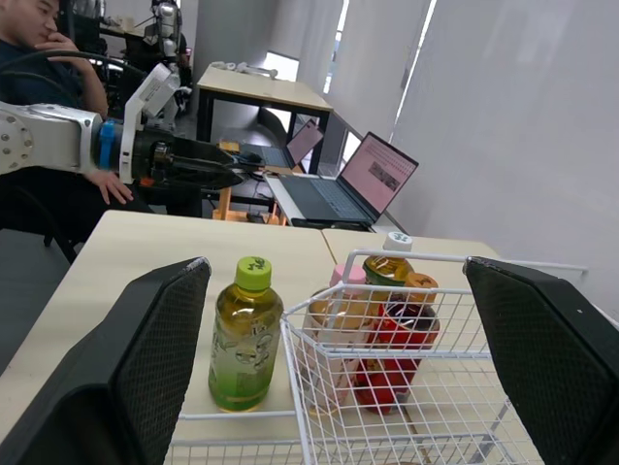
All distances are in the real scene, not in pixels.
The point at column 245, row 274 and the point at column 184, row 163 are 129mm apart.
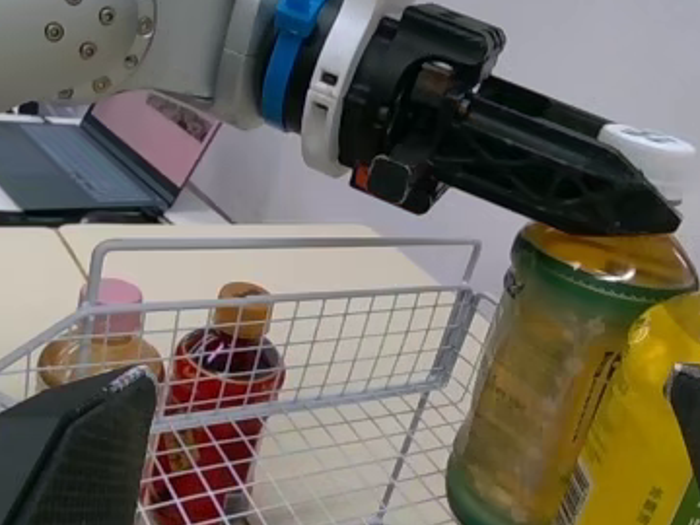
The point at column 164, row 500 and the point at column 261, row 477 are 79mm apart.
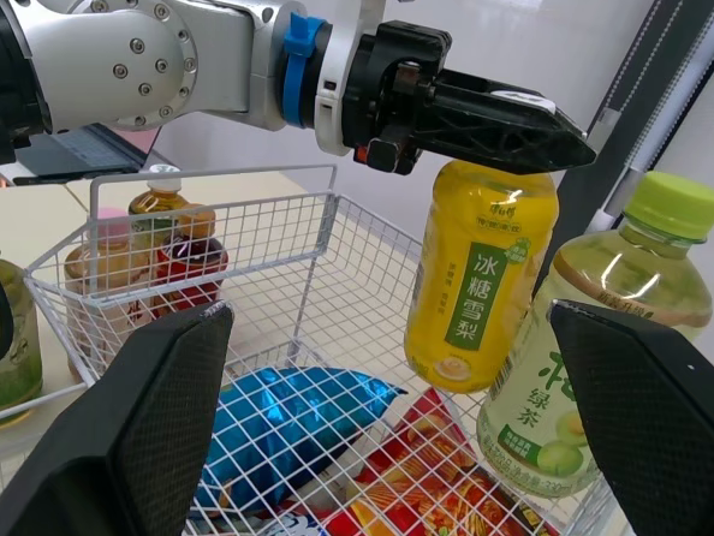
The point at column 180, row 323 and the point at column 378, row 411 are 263mm apart.
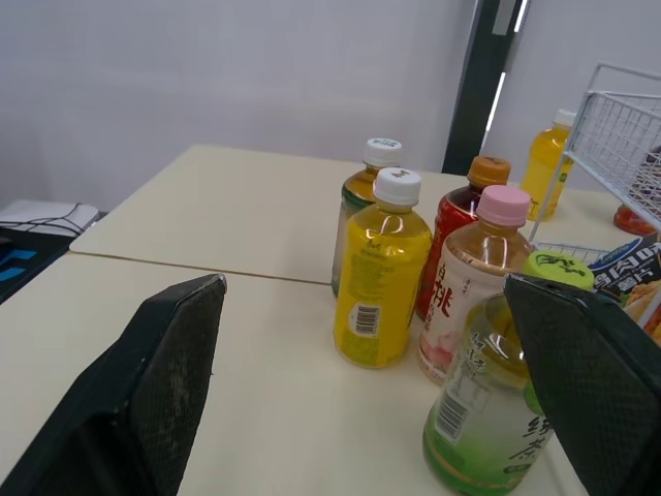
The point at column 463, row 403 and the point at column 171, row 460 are 176mm apart.
